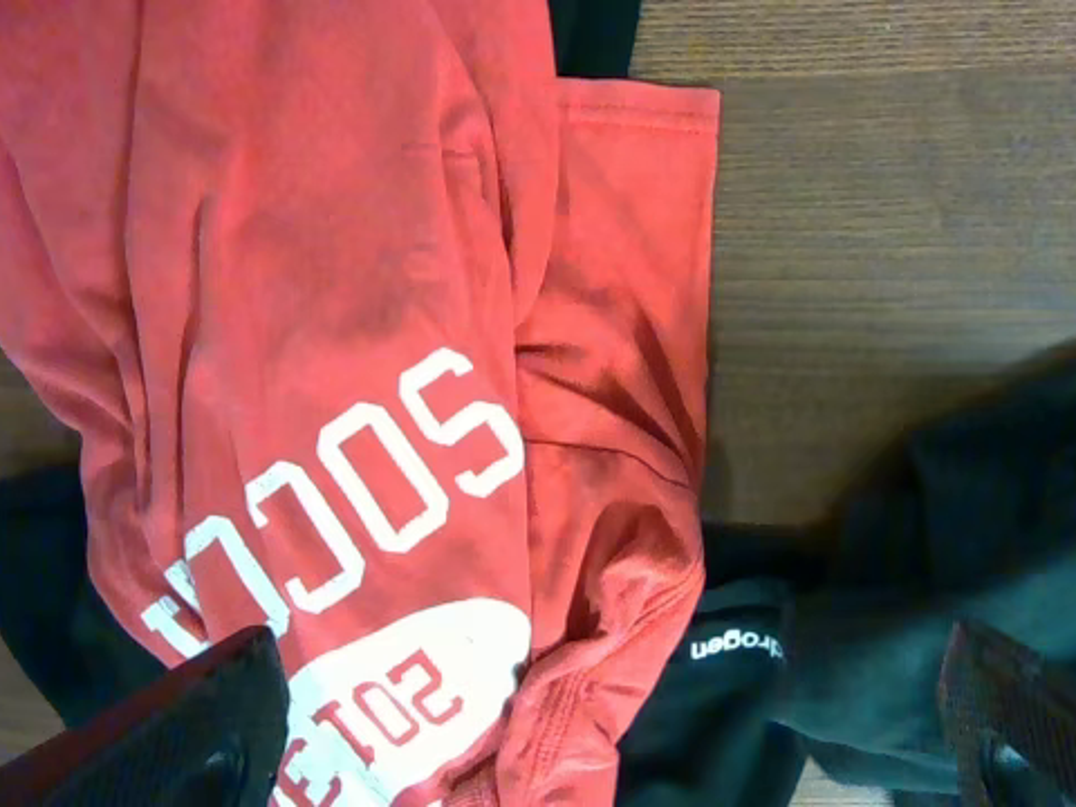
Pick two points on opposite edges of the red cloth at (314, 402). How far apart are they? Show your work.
True span: about 24.1 cm
Edge pixels: (45, 402), (702, 402)
Apparent span = 702 - 45 = 657 px
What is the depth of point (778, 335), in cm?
26.5
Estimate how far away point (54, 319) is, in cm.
25.9
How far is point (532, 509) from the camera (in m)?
0.26
